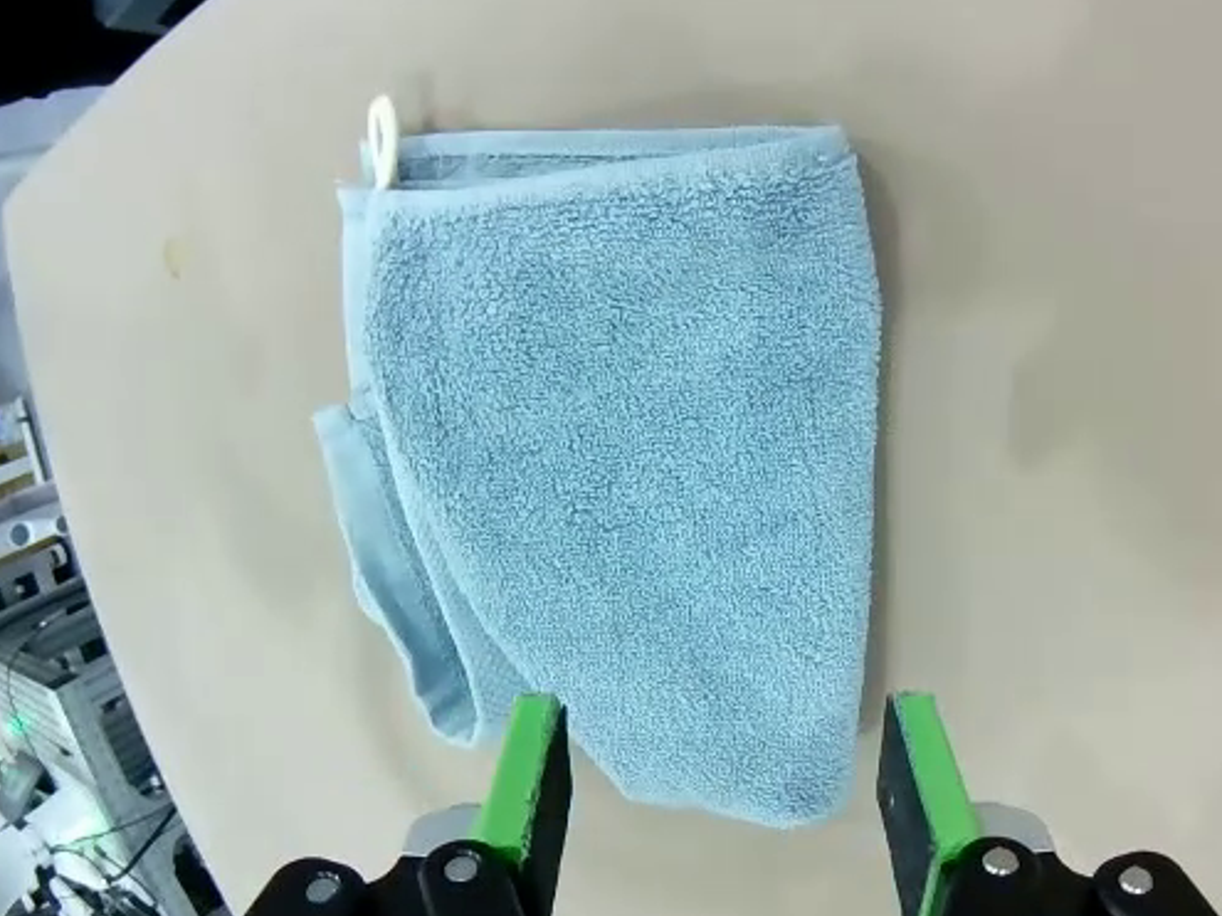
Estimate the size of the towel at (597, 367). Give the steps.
True size ≈ 17.2 cm
Edges: (585, 752), (606, 130)
Size in pixels = √((606 - 585)² + (752 - 130)²) = 622 px
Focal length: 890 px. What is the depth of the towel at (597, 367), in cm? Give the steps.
Depth = focal length · true size / size in pixels = 890 · 17.2 / 622 = 24.6 cm
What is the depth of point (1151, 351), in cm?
17.9
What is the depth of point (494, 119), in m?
0.243
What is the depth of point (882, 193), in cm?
19.8
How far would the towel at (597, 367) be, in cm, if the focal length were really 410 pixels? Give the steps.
Depth = focal length · true size / size in pixels = 410 · 17.2 / 622 = 11.3 cm
